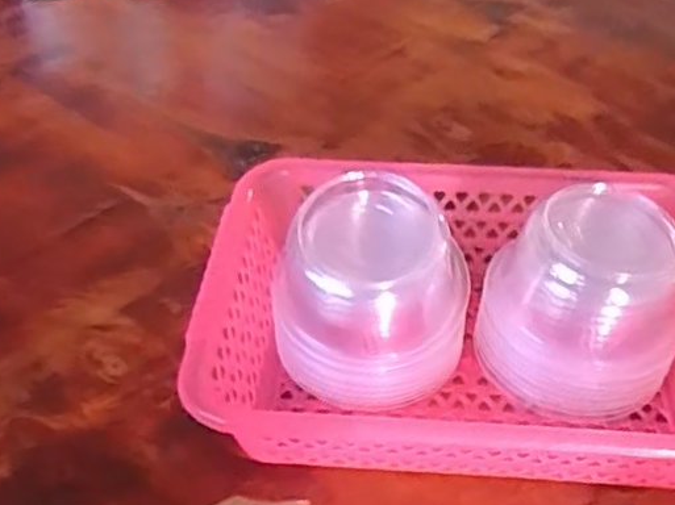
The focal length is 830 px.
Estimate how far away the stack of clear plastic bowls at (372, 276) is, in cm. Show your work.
Opposite edges: (370, 169), (370, 412)
Real size ≈ 14.1 cm
Apparent size = 412 − 169 = 243 px
Distance = focal length × real size / apparent size = 830 × 14.1 / 243 = 48.2 cm
